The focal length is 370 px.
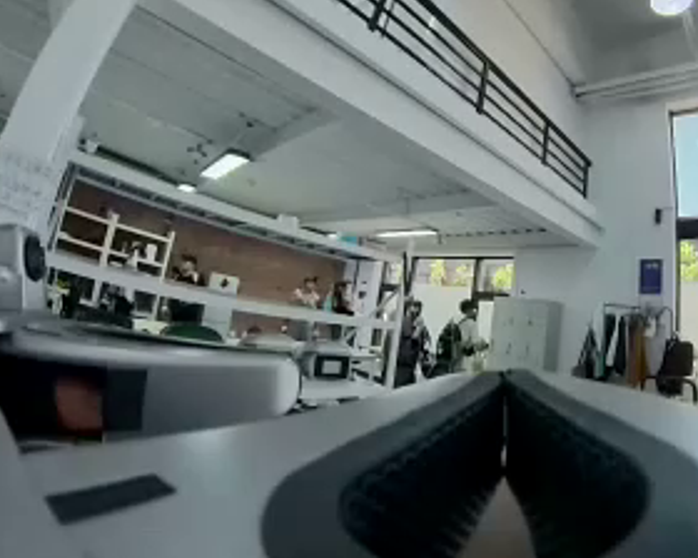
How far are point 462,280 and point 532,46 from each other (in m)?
4.042

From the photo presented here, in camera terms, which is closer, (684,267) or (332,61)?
(332,61)

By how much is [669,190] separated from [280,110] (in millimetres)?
4713

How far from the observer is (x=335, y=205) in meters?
5.703

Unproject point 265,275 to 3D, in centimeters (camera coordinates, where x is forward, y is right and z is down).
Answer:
(745.6, -153.8, -4.9)

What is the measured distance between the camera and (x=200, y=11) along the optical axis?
1.714m

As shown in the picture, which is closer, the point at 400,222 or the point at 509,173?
the point at 509,173

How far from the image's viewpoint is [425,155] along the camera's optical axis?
2.663m

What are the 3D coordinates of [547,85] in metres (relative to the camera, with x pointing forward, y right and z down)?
(4.036, 2.507, -2.546)

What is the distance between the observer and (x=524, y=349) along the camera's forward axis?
15.395 ft

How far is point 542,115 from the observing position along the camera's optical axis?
11.939 ft

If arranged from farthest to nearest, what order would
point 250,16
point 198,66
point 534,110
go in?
1. point 534,110
2. point 198,66
3. point 250,16

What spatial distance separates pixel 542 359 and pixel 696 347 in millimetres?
2032

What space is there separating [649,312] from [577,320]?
1.082 meters

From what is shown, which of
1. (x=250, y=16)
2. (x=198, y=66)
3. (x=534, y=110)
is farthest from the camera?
(x=534, y=110)

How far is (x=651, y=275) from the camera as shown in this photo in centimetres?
371.2

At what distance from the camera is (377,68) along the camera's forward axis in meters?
2.186

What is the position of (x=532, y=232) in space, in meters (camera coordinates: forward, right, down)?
(5.138, 2.676, -0.613)

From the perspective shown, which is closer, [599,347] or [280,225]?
[280,225]

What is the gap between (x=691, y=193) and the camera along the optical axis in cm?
346.6

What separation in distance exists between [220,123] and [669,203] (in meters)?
5.326

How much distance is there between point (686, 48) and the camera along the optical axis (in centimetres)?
310.4

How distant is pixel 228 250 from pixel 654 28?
806.9 centimetres
